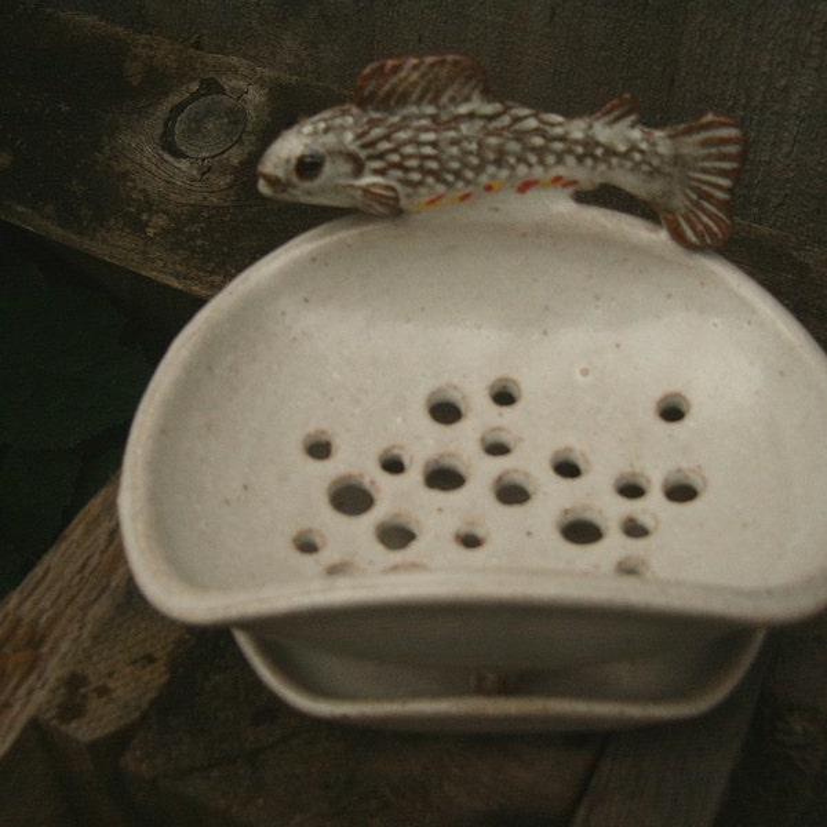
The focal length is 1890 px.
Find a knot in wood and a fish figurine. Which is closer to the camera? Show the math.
Knot in wood: at (206, 124), depth ~ 41.9 cm
Fish figurine: at (498, 150), depth ~ 34.3 cm
Comparison: 34.3 < 41.9
Closer: fish figurine
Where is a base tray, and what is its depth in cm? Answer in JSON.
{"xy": [503, 691], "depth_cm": 31.6}
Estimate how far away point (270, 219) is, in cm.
40.1
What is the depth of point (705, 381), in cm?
34.5
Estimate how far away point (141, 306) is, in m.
0.48
